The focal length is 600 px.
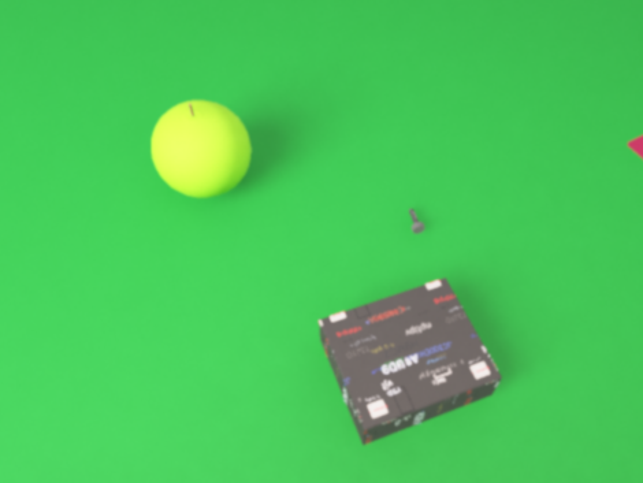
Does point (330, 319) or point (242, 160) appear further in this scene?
point (242, 160)

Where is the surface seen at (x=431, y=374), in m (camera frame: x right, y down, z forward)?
(0.066, 0.079, 0.348)

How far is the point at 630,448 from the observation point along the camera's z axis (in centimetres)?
34.7

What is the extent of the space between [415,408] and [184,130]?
0.244 m

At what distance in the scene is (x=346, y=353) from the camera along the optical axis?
358 mm

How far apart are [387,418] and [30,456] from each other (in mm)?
213

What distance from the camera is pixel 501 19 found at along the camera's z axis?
600mm

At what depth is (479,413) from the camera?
363 millimetres

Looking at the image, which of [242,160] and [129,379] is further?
[242,160]

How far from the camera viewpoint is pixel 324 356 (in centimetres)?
38.9

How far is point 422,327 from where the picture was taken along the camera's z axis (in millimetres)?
367

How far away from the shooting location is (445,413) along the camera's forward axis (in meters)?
0.364

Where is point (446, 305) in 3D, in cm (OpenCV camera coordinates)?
(8.0, 4.1, 37.6)

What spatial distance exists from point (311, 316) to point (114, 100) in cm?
27.9

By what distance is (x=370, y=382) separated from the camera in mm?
346

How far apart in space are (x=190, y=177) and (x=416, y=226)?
166mm
